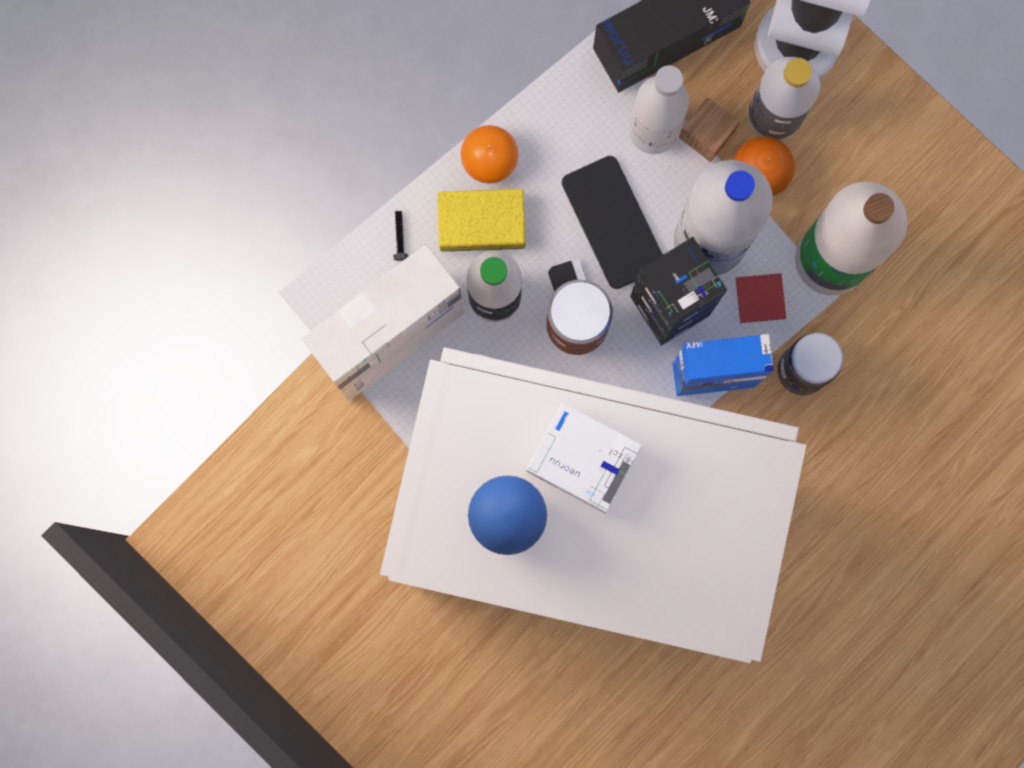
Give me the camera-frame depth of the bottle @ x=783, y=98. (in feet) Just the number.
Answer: 7.3
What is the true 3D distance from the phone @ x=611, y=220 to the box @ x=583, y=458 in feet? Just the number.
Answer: 1.9
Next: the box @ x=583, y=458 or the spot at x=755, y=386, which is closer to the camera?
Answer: box @ x=583, y=458
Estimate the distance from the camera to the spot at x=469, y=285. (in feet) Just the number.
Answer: 7.3
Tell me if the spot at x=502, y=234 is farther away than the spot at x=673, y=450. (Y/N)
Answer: Y
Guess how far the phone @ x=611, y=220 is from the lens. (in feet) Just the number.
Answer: 7.7
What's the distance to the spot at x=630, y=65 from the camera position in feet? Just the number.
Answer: 7.5
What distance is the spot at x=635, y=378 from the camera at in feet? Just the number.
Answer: 7.7
